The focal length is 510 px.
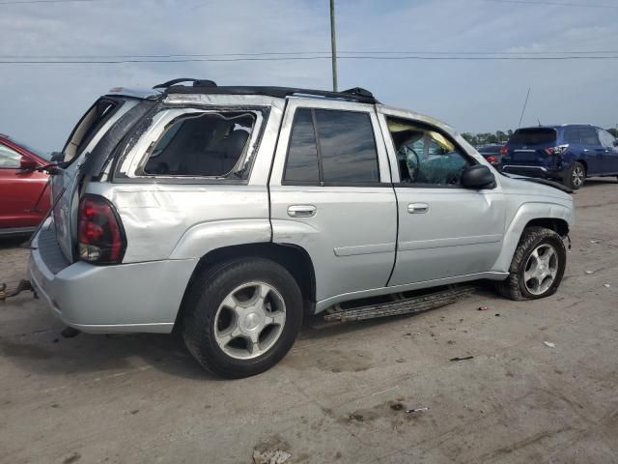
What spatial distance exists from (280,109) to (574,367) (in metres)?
2.60

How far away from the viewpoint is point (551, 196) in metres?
4.74

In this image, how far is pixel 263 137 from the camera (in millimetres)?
3205

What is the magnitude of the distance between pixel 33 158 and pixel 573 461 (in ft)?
23.6

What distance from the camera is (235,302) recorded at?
10.2 feet

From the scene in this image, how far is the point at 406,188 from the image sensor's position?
3.73m

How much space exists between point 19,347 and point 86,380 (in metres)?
0.86

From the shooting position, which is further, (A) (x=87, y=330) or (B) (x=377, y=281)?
(B) (x=377, y=281)

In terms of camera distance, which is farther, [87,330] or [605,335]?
[605,335]

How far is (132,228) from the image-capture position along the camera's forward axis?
2709 millimetres

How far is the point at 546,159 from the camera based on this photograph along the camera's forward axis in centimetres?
1314

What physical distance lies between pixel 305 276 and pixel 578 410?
1.80 m

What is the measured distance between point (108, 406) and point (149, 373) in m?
0.42

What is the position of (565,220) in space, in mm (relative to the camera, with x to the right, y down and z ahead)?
(2447, -106, 4840)

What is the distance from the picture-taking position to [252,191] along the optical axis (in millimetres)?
3068

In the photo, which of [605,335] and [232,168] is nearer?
[232,168]

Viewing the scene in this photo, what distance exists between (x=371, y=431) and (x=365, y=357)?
89 cm

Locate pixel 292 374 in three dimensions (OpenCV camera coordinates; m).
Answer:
(-0.11, 0.92, 3.29)

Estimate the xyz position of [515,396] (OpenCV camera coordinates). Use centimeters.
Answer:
(123, 98, 302)

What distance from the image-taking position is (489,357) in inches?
140

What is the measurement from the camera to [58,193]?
135 inches
